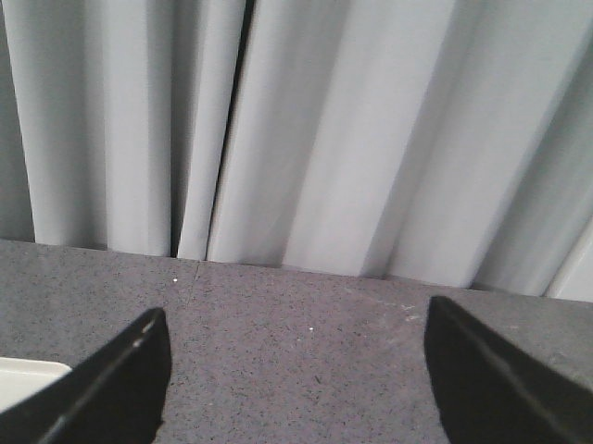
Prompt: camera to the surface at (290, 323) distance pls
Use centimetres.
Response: 59.5 centimetres.

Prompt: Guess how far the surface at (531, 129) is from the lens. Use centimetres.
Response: 58.6 centimetres from the camera.

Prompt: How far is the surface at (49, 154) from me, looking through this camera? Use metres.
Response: 0.583 metres.

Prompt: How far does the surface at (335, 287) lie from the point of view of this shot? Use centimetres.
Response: 66.8 centimetres or so.

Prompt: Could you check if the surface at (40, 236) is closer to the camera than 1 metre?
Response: Yes.

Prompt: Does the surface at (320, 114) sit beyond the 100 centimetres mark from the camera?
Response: No.

